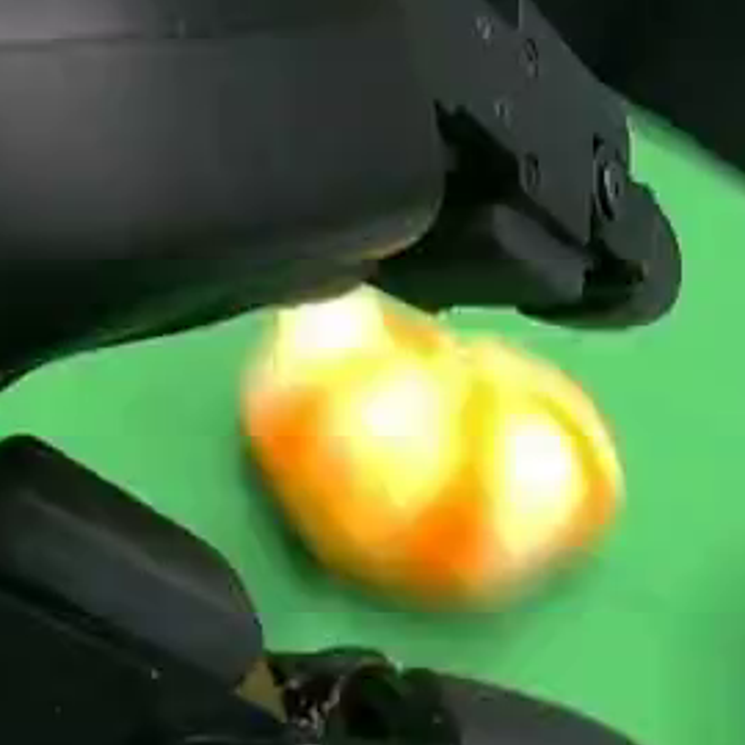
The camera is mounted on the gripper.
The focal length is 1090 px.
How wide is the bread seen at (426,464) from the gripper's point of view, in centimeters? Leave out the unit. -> 10.5
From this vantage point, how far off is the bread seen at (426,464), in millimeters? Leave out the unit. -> 270
